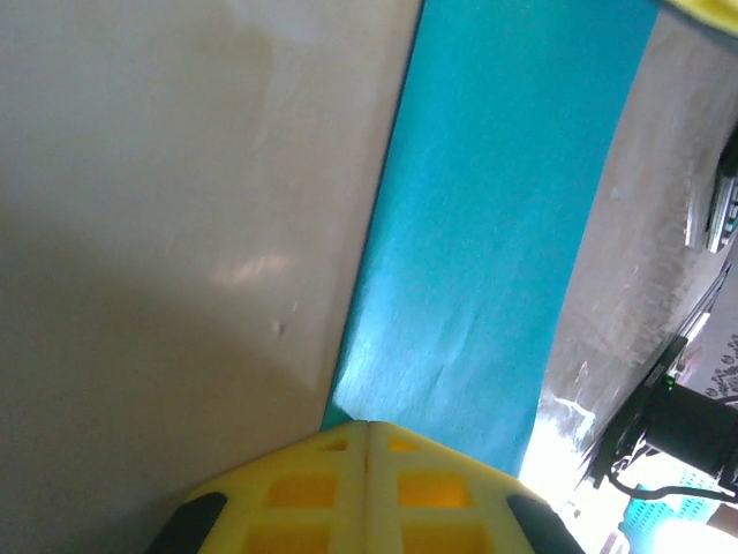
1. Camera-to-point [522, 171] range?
Close to 0.104 m.
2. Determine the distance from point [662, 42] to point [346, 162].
Best guess: 0.131 m.
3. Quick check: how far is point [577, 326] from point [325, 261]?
The distance is about 0.147 m.
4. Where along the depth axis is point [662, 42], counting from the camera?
It's roughly 0.137 m from the lens.
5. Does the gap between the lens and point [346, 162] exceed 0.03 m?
Yes
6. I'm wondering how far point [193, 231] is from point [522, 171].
Close to 0.079 m.
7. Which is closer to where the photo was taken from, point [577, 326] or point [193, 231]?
Point [193, 231].
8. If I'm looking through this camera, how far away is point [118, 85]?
Around 0.042 m.
